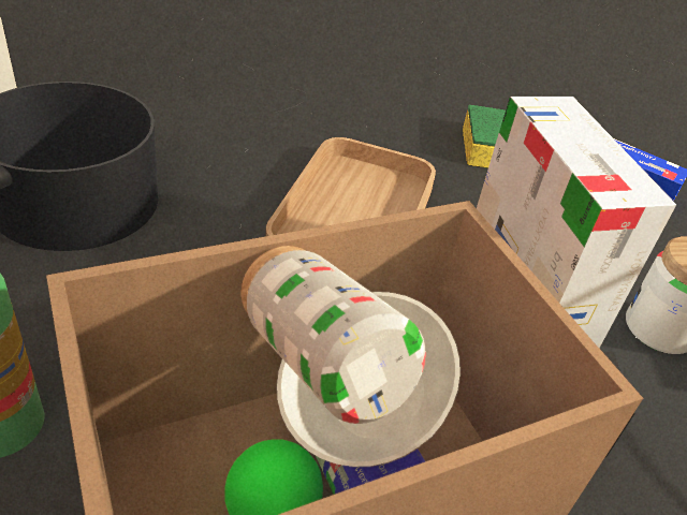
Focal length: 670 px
The camera sees the box near (572,206) at a depth of 493 millimeters.
The estimated depth of the jar near (334,334) from the camera is 343 millimeters.
The distance from the camera to the pot near (61,142) comes out to 768 millimeters.
From the viewpoint, the point at (580,38) is farther than the point at (224,479) by approximately 776 millimeters.
A string stretched from the box near (572,206) to the jar near (334,334) would measure 245 millimeters.
The estimated distance from the point at (580,38) to the pot near (61,142) is 976 millimeters.
The z-distance from the camera to the point at (541,358) is 454 millimeters.
